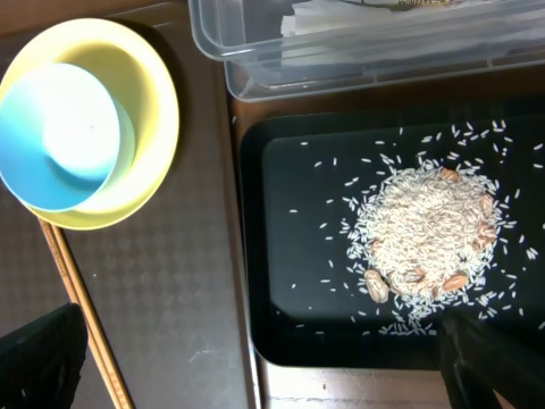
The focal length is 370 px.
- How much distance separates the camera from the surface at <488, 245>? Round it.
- Somewhere near 29 centimeters.
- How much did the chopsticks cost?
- I can't tell from the photo.
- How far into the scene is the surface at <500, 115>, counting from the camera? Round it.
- Approximately 28 centimeters.
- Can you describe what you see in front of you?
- A black tray on the right holds a pile of white grains that look like rice, mixed with some larger brown pieces, with loose grains scattered around it. On the left, a light blue bowl sits inside a yellow one on a dark mat, with a pair of wooden chopsticks below them. A clear plastic container is at the top, and dark gripper fingers show in the lower corners.
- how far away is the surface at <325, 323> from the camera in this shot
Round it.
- About 31 centimeters.
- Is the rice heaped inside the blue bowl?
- No, the rice is heaped on the black tray.
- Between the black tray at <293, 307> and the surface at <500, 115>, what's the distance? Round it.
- ~22 centimeters
